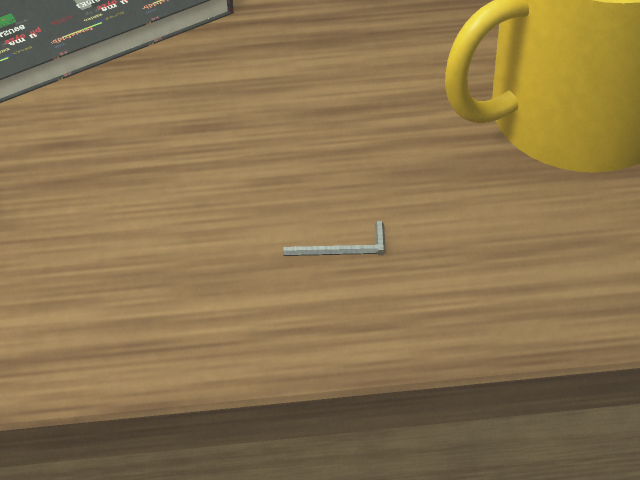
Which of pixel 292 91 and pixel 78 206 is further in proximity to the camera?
pixel 292 91

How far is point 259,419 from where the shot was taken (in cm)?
60.3

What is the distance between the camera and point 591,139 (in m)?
0.66

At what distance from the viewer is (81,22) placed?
2.403 feet

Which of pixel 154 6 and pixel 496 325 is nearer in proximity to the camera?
pixel 496 325

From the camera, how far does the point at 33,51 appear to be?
0.72 meters

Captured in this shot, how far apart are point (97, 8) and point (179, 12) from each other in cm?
4.1

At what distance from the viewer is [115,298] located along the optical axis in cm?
63.2

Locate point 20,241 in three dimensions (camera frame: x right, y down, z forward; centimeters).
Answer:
(-13.4, 0.1, 65.5)

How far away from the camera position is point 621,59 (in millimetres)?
626

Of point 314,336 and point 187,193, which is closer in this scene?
point 314,336

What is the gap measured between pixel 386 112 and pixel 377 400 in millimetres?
165

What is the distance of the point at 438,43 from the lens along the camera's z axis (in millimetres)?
740

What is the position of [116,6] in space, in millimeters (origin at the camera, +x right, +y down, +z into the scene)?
(-103, -118, 740)

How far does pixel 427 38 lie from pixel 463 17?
2.5 cm

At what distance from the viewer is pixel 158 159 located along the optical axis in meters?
0.69

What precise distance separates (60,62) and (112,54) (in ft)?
0.09
